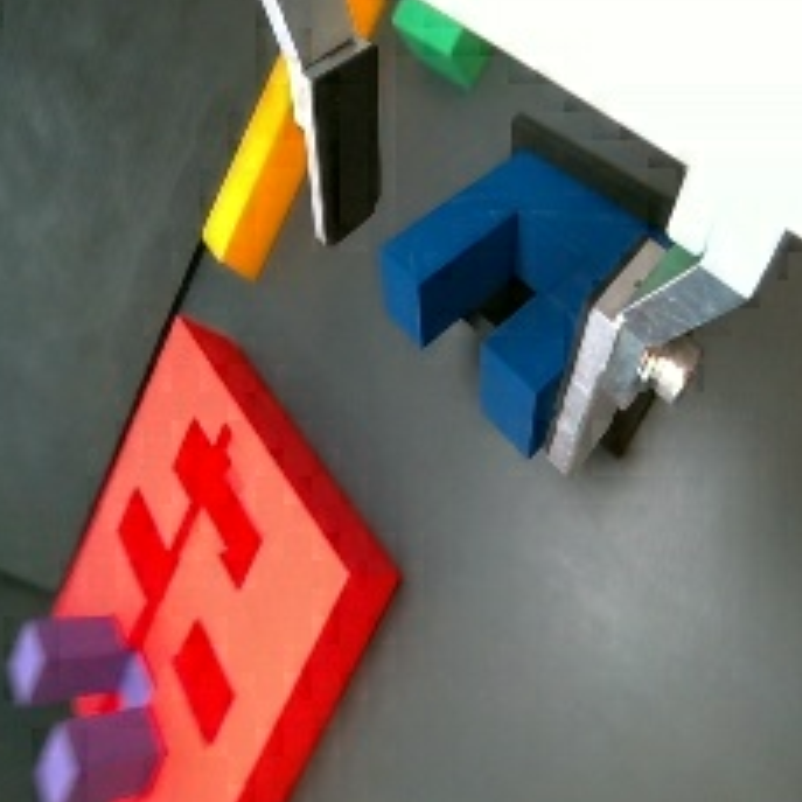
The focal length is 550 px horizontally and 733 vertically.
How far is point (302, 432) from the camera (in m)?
0.405
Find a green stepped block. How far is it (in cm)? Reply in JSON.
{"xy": [453, 50], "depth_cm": 34.2}
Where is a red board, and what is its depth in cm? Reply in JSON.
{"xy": [250, 590], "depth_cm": 33.6}
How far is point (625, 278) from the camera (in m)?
0.108
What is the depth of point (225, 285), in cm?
48.3
